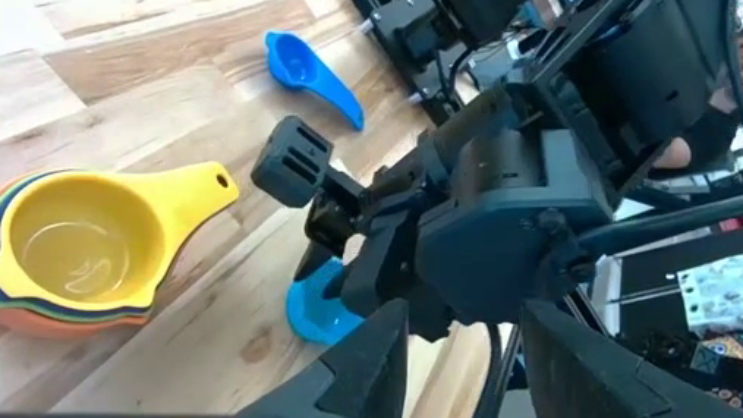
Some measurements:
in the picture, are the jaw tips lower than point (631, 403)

No.

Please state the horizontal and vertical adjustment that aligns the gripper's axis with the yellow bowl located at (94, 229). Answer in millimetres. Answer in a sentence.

To center the yellow bowl located at (94, 229) on the tool axis, the gripper moves 194 mm to the left and 28 mm down.

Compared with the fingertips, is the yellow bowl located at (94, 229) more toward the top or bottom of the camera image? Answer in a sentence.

The yellow bowl located at (94, 229) is nearer the top of the camera image than the fingertips.

